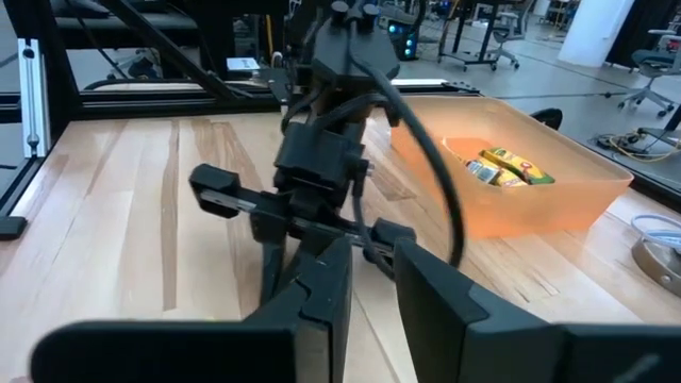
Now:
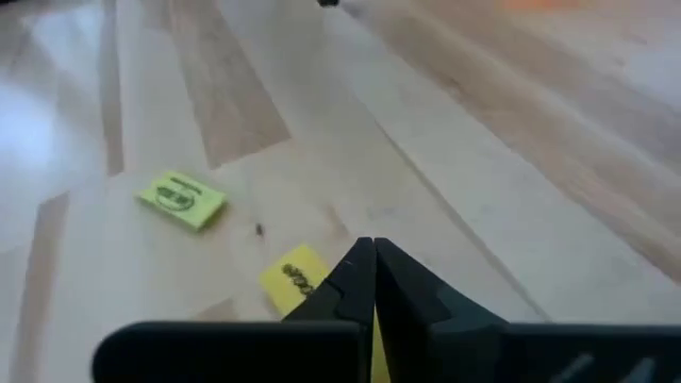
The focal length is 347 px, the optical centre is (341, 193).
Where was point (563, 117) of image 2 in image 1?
hidden
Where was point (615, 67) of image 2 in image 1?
[521, 300]
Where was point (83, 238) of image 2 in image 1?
hidden
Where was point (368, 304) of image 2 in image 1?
on the gripper
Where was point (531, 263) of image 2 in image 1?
out of view
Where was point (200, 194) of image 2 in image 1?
hidden
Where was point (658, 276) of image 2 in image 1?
out of view
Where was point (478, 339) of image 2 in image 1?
on the gripper
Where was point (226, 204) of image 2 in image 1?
hidden
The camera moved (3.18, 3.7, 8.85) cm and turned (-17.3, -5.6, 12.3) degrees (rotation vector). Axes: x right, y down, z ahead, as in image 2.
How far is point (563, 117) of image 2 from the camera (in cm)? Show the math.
In image 1: hidden, so can't triangulate
Depth by eye ≈ 17.4 cm
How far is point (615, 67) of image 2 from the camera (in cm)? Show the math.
In image 1: (521, 300)
Lens distortion: small
With the camera's turn undone = (521, 300) rotated by (17.3, 5.6, -12.3) degrees = (568, 151)
Parallax in y = 151 − 67 = 84 px
Pixels from centre = 151 − 193 = -42 px
Depth = (focal length × move down − pixels from centre × move ahead) ÷ parallax = (347 × 3.7 − (-42) × 8.85) ÷ 84 = (1283.9 − (-371.7)) ÷ 84 = 1655.6 ÷ 84 = 19.7 cm
